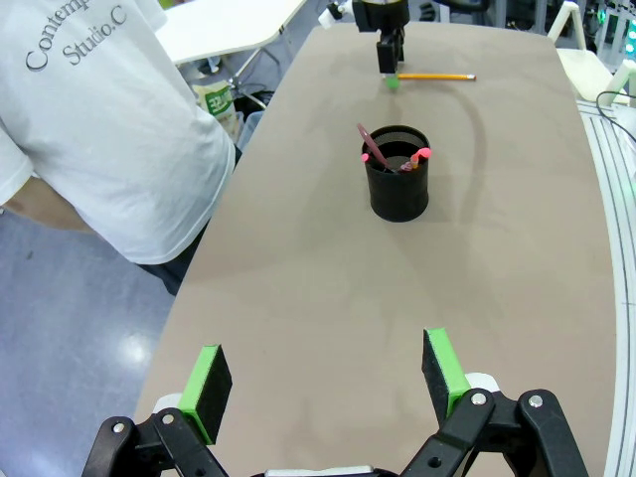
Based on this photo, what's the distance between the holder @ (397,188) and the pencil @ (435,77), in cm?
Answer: around 34.2 centimeters
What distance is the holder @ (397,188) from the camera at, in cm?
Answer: around 42.0 centimeters
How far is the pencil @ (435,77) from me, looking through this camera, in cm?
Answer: around 61.2 centimeters
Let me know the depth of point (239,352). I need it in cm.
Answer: around 43.9 centimeters
